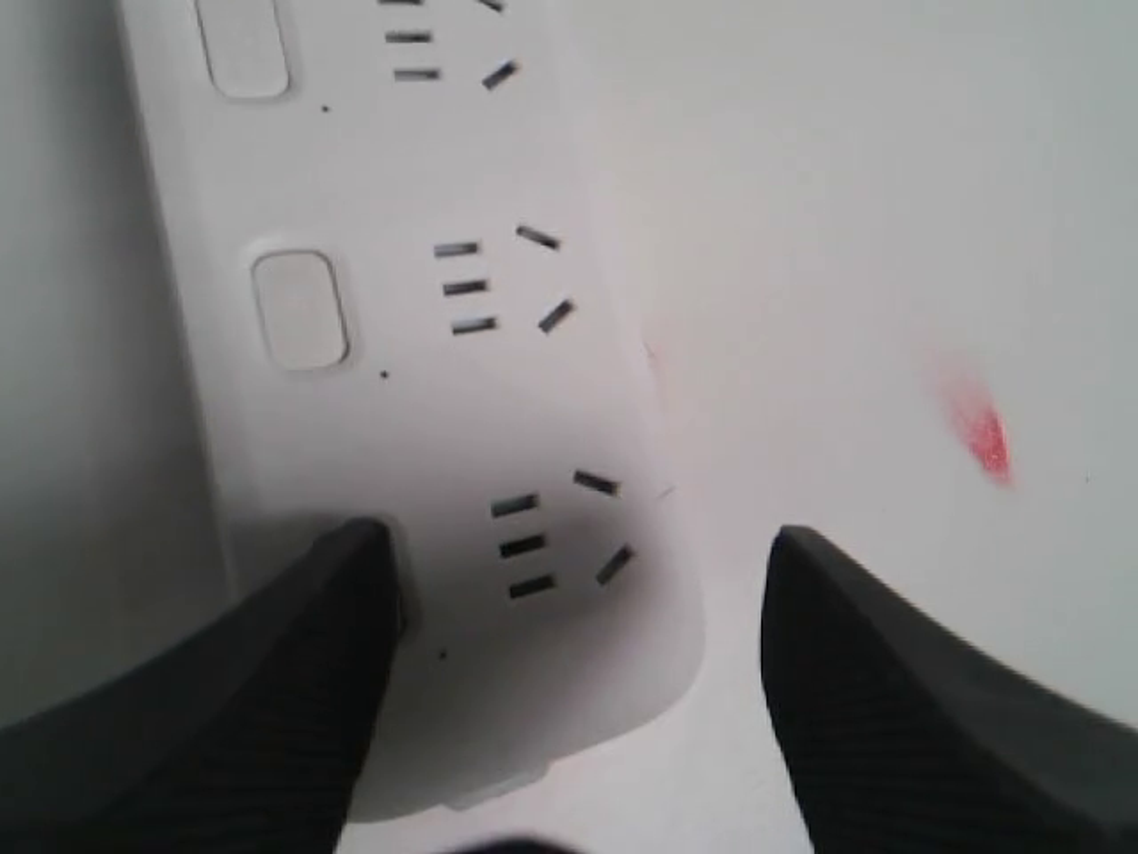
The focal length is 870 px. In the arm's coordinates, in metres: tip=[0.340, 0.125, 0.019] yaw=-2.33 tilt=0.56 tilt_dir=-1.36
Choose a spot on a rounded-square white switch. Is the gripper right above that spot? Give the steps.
Rounded-square white switch: at (303, 319)
Going straight down, the gripper lands at: (568, 631)
Gap right in the image: about -0.038 m
Gap up in the image: about 0.041 m
Image right, in the arm's axes = (cos(yaw), sin(yaw)) = (cos(-2.33), sin(-2.33)) = (-0.688, -0.725)
Image up, in the arm's axes = (-sin(yaw), cos(yaw)) = (0.725, -0.688)
Move = gap right * image right + gap up * image up = -0.038 * (-0.688, -0.725) + 0.041 * (0.725, -0.688) = (0.056, -0.001) m
Goal = tip + move = (0.340, 0.125) + (0.056, -0.001) = (0.396, 0.124) m
Length of the move = sqrt(0.056^2 + (-0.001)^2) = 0.056 m
Lined up (within 0.02 m)? 0.056 >= 0.02, so no
